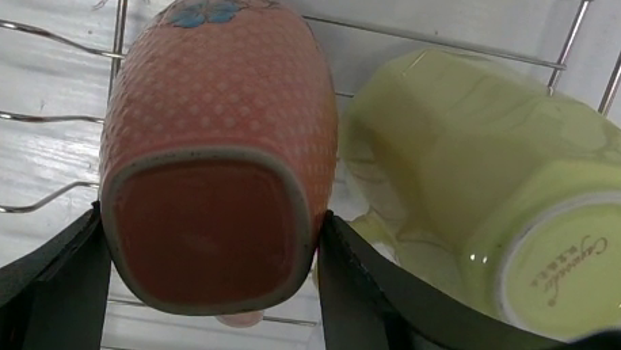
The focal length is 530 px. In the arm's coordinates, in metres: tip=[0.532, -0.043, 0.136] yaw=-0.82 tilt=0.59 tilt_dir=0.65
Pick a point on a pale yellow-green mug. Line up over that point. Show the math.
Pale yellow-green mug: at (510, 197)
Going straight down, the gripper lands at: (218, 223)
Offset right in the picture ≈ 0.072 m
Offset up in the picture ≈ 0.014 m
Picture right, in the arm's axes = (cos(yaw), sin(yaw)) = (cos(-0.82), sin(-0.82)) = (0.682, -0.731)
Picture up, in the arm's axes = (-sin(yaw), cos(yaw)) = (0.731, 0.682)
Move = offset right × picture right + offset up × picture up = 0.072 × (0.682, -0.731) + 0.014 × (0.731, 0.682) = (0.059, -0.043) m
Goal = tip + move = (0.532, -0.043) + (0.059, -0.043) = (0.591, -0.086) m
Distance to move = √(0.059² + (-0.043)²) = 0.073 m
Lined up to begin with (within 0.02 m)? 0.073 ≥ 0.02, so no
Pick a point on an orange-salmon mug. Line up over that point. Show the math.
Orange-salmon mug: at (218, 158)
Going straight down, the gripper lands at: (218, 223)
Offset right in the picture ≈ 0.000 m
Offset up in the picture ≈ 0.026 m
Picture right, in the arm's axes = (cos(yaw), sin(yaw)) = (cos(-0.82), sin(-0.82)) = (0.682, -0.731)
Picture up, in the arm's axes = (-sin(yaw), cos(yaw)) = (0.731, 0.682)
Move = offset right × picture right + offset up × picture up = 0.000 × (0.682, -0.731) + 0.026 × (0.731, 0.682) = (0.019, 0.018) m
Goal = tip + move = (0.532, -0.043) + (0.019, 0.018) = (0.551, -0.025) m
Distance to move = √(0.019² + 0.018²) = 0.026 m
Lined up to begin with (within 0.02 m)? 0.026 ≥ 0.02, so no
